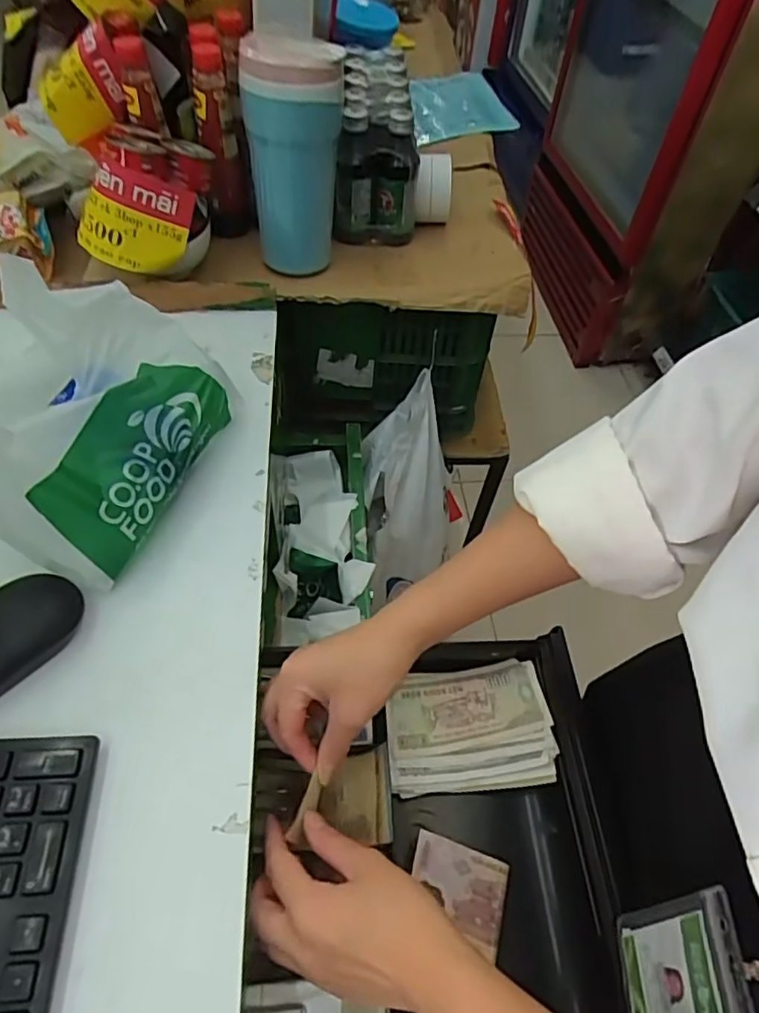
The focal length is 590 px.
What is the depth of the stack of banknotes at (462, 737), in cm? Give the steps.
Opposite edges: (386, 726), (552, 726)
Actual span ≈ 13.3 cm
Span in the image = 552 - 386 = 166 px
Distance = focal length × actual span / span in the image = 590 × 13.3 / 166 = 47.3 cm
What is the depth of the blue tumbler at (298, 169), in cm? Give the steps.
Opposite edges: (290, 35), (290, 276)
Actual span ≈ 25.4 cm
Span in the image = 276 - 35 = 241 px
Distance = focal length × actual span / span in the image = 590 × 25.4 / 241 = 62.2 cm
